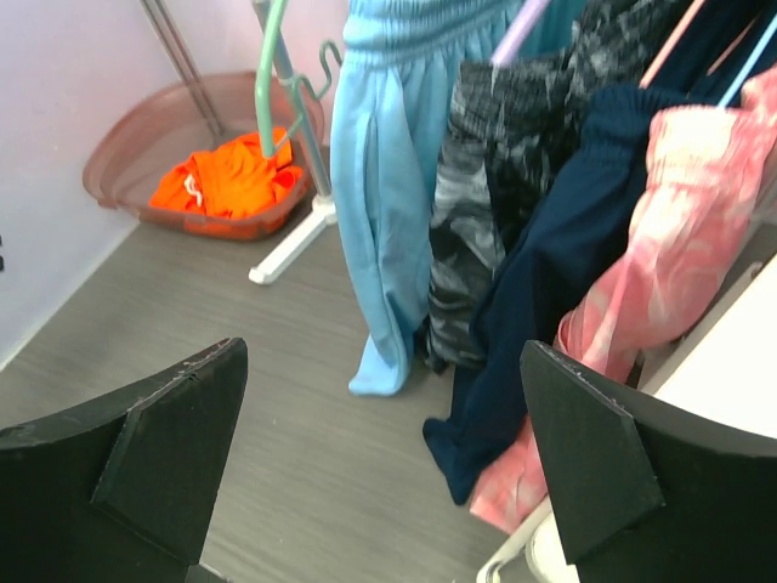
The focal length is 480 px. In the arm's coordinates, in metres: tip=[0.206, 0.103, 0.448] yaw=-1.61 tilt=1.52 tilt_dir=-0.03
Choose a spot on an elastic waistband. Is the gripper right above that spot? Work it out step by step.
Elastic waistband: pixel (386, 30)
Where the gripper would land: (453, 558)
Offset right in the picture ≈ -0.001 m
Offset up in the picture ≈ 0.235 m
Picture right, in the arm's axes = (cos(yaw), sin(yaw)) = (cos(-1.61), sin(-1.61)) = (-0.039, -0.999)
Picture up, in the arm's axes = (-sin(yaw), cos(yaw)) = (0.999, -0.039)
Move = offset right × picture right + offset up × picture up = -0.001 × (-0.039, -0.999) + 0.235 × (0.999, -0.039) = (0.235, -0.008) m
New position = tip + move = (0.206, 0.103) + (0.235, -0.008) = (0.441, 0.095) m
Distance to move = √(0.235² + (-0.008)²) = 0.235 m
Lined up (within 0.02 m)? 0.235 ≥ 0.02, so no
